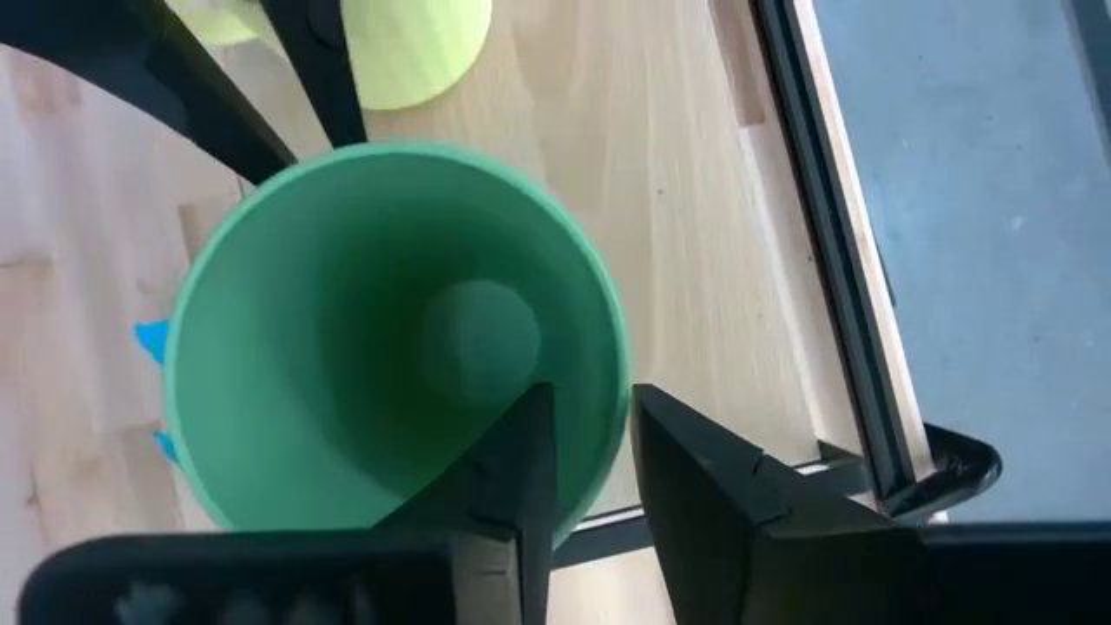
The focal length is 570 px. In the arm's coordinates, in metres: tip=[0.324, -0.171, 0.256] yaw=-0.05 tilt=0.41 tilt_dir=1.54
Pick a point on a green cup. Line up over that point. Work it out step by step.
Green cup: pixel (400, 294)
Going straight down, the gripper lands at: (606, 405)
Error right in the picture: about -0.060 m
Error up in the picture: about 0.026 m
Picture right, in the arm's axes = (cos(yaw), sin(yaw)) = (cos(-0.05), sin(-0.05)) = (0.999, -0.050)
Picture up, in the arm's axes = (-sin(yaw), cos(yaw)) = (0.050, 0.999)
Move = error right * picture right + error up * picture up = -0.060 * (0.999, -0.050) + 0.026 * (0.050, 0.999) = (-0.059, 0.029) m
New position = tip + move = (0.324, -0.171) + (-0.059, 0.029) = (0.265, -0.142) m
Distance to move = sqrt((-0.059)^2 + 0.029^2) = 0.066 m
Lined up to begin with (within 0.02 m)? 0.066 >= 0.02, so no
